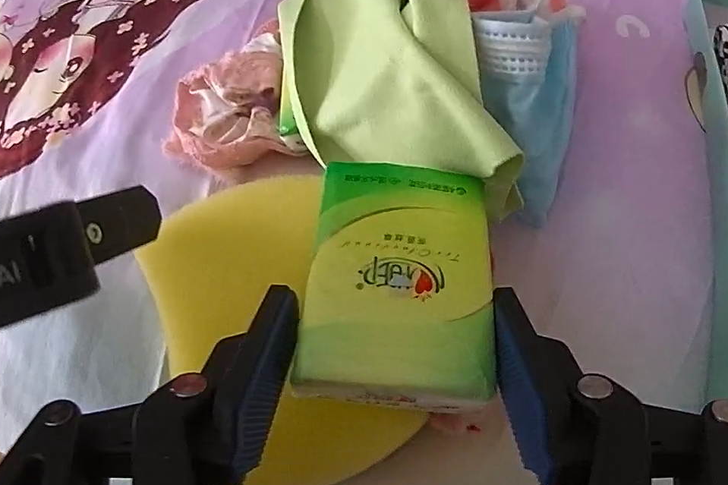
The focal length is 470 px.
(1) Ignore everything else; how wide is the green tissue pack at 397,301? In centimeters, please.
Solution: 4.4 centimeters or so.
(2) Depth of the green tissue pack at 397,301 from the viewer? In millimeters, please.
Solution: Depth: 105 millimeters.
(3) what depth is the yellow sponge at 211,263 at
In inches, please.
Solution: About 5.3 inches.
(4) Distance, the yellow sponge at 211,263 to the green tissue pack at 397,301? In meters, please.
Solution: 0.063 meters or so.
